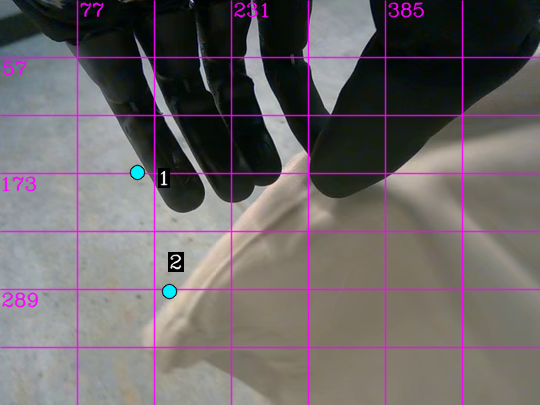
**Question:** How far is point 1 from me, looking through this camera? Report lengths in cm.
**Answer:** ~79.8 cm

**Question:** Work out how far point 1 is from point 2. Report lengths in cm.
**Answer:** ~31.9 cm

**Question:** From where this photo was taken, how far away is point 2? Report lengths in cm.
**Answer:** ~64.4 cm

